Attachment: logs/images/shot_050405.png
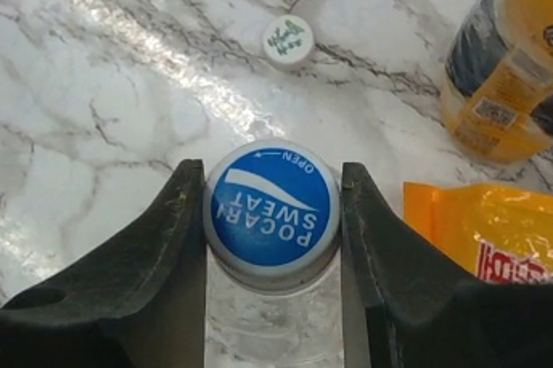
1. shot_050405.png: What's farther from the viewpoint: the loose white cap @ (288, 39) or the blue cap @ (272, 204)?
the loose white cap
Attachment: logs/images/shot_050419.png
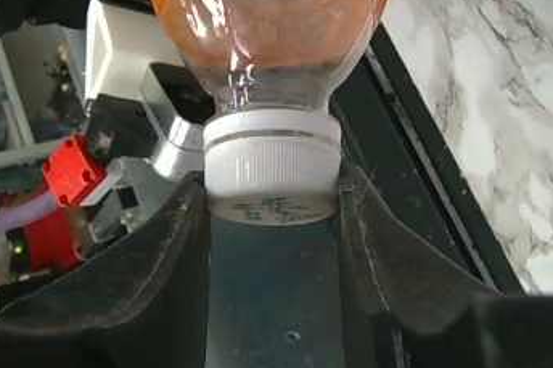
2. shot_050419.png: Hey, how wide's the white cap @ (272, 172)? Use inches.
1.1 inches
